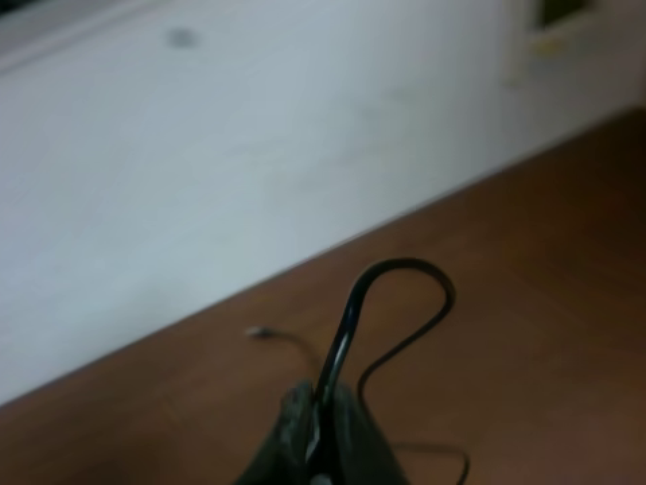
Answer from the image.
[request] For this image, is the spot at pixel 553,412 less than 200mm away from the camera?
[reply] nope
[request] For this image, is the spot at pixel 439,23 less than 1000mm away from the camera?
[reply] yep
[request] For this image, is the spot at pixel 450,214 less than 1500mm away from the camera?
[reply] yep
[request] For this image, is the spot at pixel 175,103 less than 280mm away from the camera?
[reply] nope
